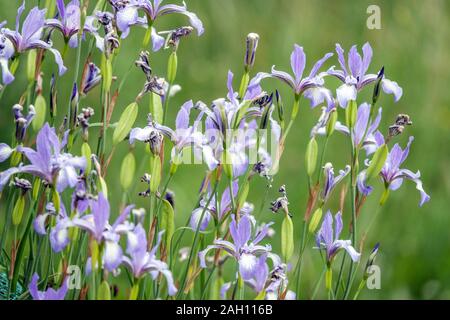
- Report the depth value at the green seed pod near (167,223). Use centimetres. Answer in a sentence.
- I'd say 96.2 centimetres.
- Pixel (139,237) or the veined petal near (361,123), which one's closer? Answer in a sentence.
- The closer one is pixel (139,237).
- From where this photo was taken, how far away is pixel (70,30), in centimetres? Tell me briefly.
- Roughly 98.5 centimetres from the viewpoint.
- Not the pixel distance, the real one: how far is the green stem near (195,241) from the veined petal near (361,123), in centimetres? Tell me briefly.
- approx 17.2 centimetres
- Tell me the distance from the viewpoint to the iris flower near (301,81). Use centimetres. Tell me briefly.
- Estimated at 99.5 centimetres.
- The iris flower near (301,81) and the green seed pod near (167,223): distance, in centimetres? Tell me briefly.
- Close to 16.3 centimetres.
